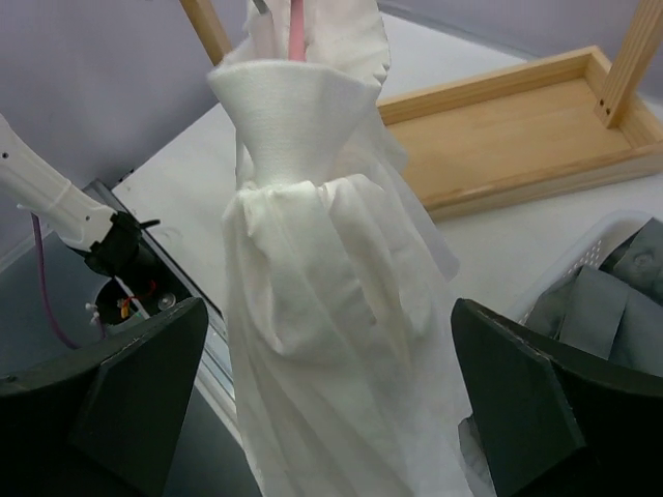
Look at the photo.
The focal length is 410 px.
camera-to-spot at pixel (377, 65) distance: 22 cm
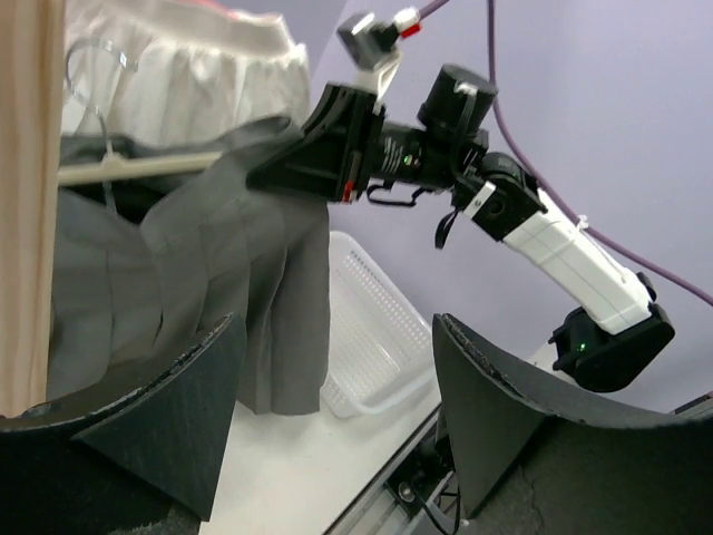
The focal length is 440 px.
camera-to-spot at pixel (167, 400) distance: 9 cm
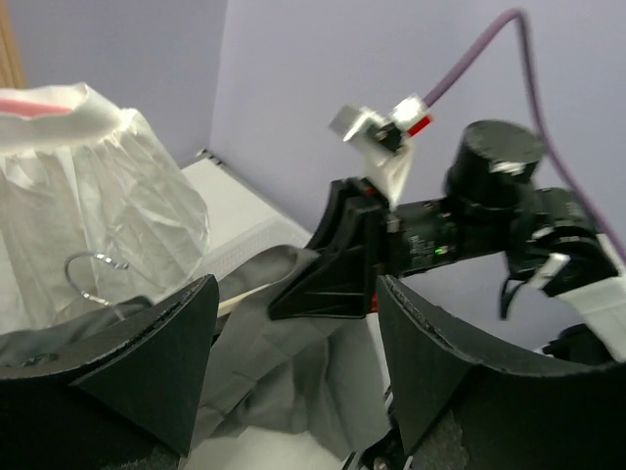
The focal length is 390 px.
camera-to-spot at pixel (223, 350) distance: 30 cm
